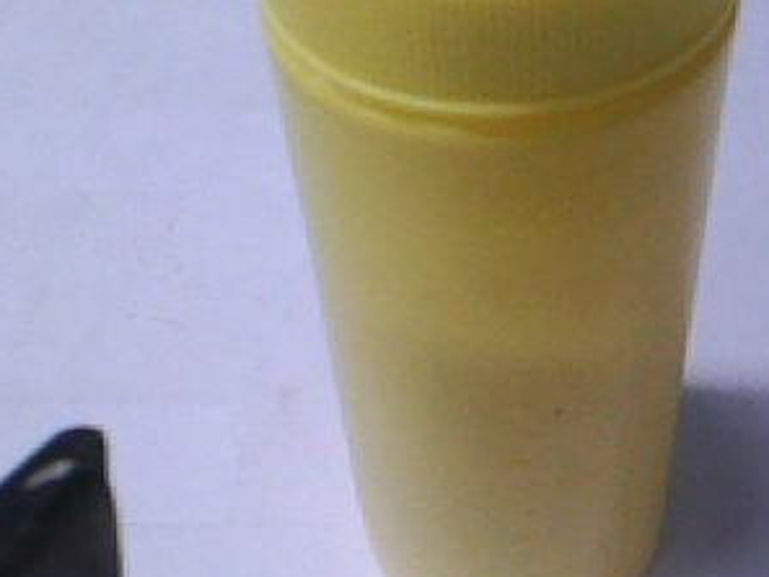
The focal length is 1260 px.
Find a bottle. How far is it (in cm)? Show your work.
Location: (501, 174)
Edge pixels: (286, 111), (721, 111)
Apparent span = 721 - 286 = 435 px
Real span ≈ 5.3 cm
Depth = focal length * real span / apparent span = 1260 * 5.3 / 435 = 15.4 cm
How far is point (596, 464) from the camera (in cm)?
19.7
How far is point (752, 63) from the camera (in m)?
0.35
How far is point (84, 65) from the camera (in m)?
0.36
